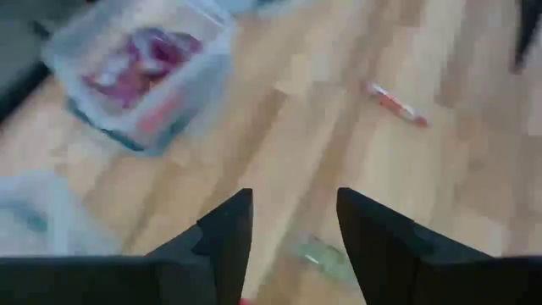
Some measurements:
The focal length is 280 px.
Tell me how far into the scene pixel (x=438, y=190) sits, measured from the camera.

Around 290 mm

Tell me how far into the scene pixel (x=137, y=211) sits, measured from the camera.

Around 311 mm

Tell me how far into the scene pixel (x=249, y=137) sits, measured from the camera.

Around 350 mm

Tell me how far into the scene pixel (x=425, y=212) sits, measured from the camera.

Around 279 mm

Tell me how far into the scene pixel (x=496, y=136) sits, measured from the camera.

Around 317 mm

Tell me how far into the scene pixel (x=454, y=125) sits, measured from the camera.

Around 330 mm

